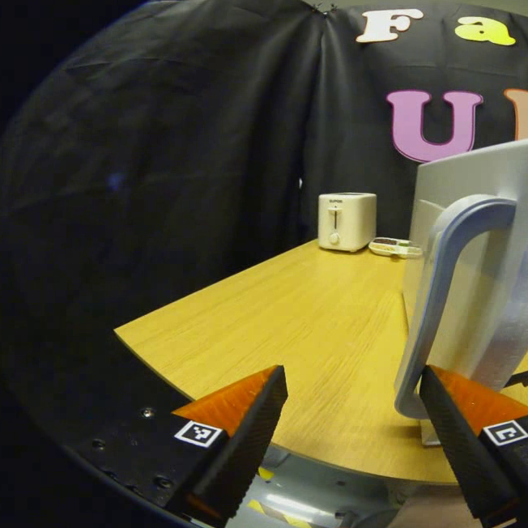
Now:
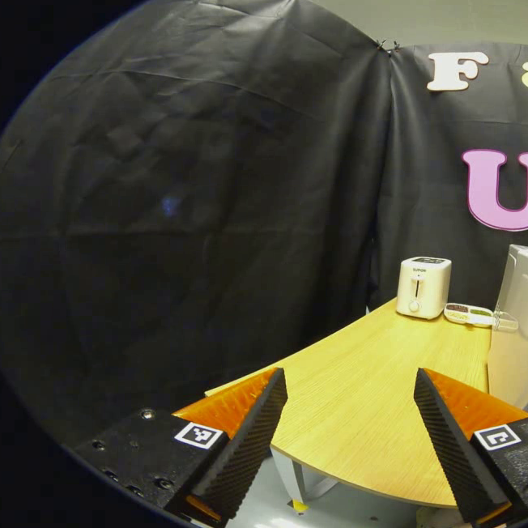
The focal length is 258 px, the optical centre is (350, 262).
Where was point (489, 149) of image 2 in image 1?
[413, 89]
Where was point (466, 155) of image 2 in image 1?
[390, 96]
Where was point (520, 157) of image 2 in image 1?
[445, 95]
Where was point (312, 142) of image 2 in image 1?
[229, 93]
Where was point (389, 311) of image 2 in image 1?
[313, 246]
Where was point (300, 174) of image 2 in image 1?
[215, 124]
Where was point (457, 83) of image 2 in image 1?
[387, 35]
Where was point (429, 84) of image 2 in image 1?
[359, 37]
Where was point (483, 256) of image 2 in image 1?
[406, 188]
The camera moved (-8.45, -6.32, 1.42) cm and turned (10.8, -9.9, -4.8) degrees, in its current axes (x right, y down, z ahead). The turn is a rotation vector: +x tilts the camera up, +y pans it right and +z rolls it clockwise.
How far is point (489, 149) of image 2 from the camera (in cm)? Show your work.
Same point in image 1: (413, 89)
Lens distortion: too large to triangulate
Depth by eye ~ 68.9 cm
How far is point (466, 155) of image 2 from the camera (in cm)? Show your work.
Same point in image 1: (390, 96)
Lens distortion: too large to triangulate
Depth by eye ~ 74.0 cm
